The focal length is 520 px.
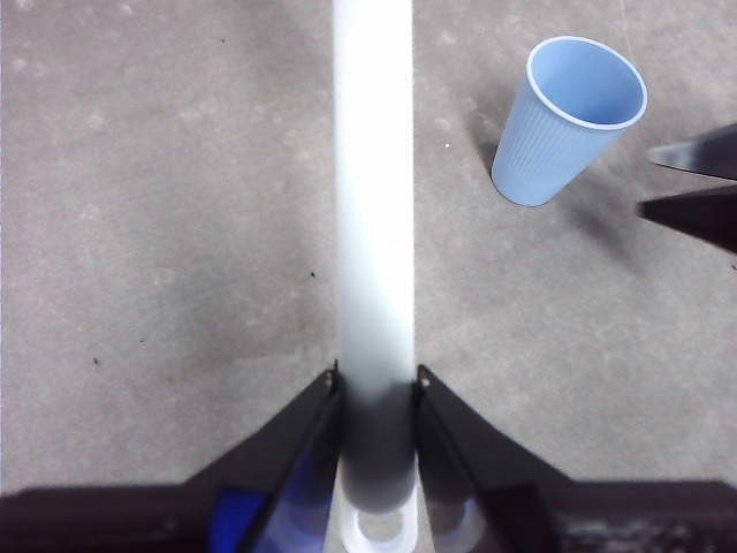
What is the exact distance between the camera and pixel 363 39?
0.371ft

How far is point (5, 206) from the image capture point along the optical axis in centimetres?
36.6

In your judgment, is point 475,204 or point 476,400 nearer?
point 476,400

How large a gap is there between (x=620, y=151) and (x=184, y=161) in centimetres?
37.9

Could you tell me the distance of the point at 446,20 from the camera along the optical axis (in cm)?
53.3

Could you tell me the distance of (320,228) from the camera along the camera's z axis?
1.297 ft

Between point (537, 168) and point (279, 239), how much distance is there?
19.4 cm

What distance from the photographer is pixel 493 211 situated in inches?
16.85

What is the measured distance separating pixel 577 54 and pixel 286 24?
0.27 metres

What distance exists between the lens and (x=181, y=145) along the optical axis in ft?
1.35

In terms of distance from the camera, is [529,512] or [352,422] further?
[352,422]

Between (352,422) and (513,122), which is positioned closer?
(352,422)

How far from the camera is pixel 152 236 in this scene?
0.37 meters

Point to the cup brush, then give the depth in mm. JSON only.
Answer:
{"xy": [372, 209], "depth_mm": 114}

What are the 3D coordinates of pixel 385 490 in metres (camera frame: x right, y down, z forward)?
(0.002, 0.048, 0.117)

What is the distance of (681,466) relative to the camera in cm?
35.4

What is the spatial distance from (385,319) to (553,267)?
32.6 cm

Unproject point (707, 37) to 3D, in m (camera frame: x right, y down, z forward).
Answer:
(0.369, -0.268, 0.584)
